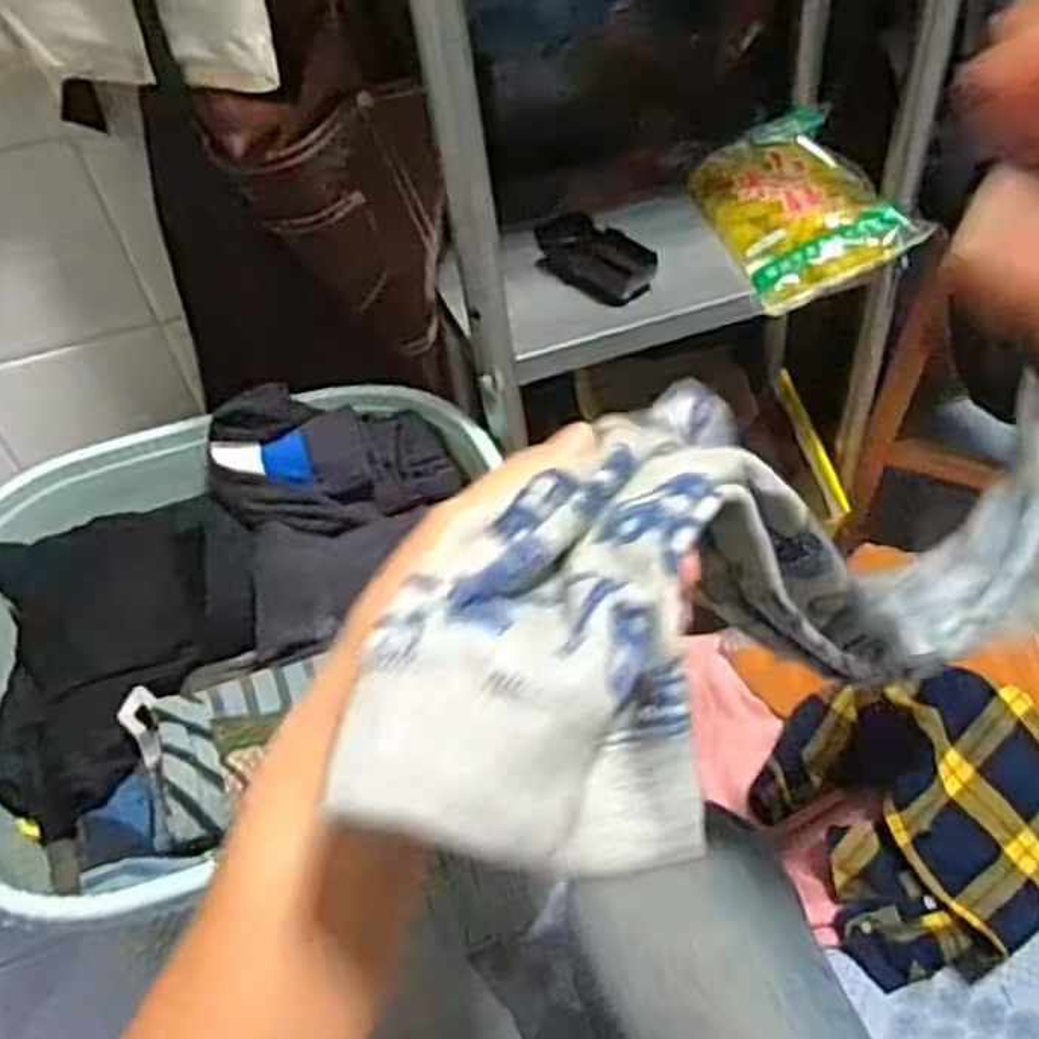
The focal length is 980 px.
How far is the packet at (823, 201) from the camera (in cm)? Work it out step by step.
Edges: (757, 126), (855, 283)
Physical size ~ 15.6 cm
Apparent size = sqrt((855 - 757)**2 + (283 - 126)**2) = 185 px
Depth = focal length * physical size / apparent size = 980 * 15.6 / 185 = 82.6 cm
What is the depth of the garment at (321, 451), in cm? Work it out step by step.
Edges: (205, 451), (467, 477)
Physical size ~ 21.0 cm
Apparent size = sqrt((467 - 205)**2 + (477 - 451)**2) = 263 px
Depth = focal length * physical size / apparent size = 980 * 21.0 / 263 = 78.3 cm
